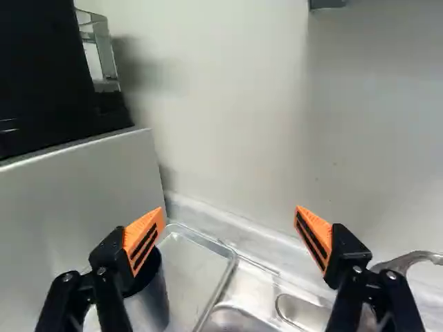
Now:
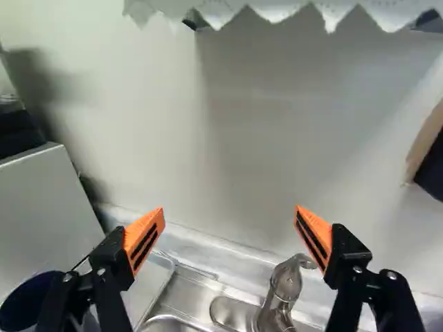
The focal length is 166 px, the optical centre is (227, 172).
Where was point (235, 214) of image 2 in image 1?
[311, 209]
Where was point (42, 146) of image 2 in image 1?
[133, 127]
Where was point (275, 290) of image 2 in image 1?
hidden
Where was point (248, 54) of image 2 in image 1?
[370, 38]
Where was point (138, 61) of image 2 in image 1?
[238, 47]
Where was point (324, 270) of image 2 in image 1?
on the gripper
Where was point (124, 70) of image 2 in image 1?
[220, 58]
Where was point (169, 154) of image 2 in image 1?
[248, 143]
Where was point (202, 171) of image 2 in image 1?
[283, 161]
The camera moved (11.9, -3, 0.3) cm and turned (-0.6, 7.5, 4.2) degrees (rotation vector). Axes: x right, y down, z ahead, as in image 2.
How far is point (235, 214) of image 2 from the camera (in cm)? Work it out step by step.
Match in image 1: (311, 209)
Lens distortion: small
With the camera's turn undone = (311, 209) rotated by (0.6, -7.5, -4.2) degrees = (287, 200)
Parallax in x = 287 − 235 = 52 px
Pixels from centre = 287 − 227 = 60 px
Depth = (focal length × move right − pixels from centre × move ahead) ÷ parallax = (166 × 11.9 − 60 × 0.3) ÷ 52 = (1975.4 − 18) ÷ 52 = 1957.4 ÷ 52 = 37.6 cm
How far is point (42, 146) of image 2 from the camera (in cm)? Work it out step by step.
Match in image 1: (133, 127)
Lens distortion: too large to triangulate
Depth ≈ 31.8 cm
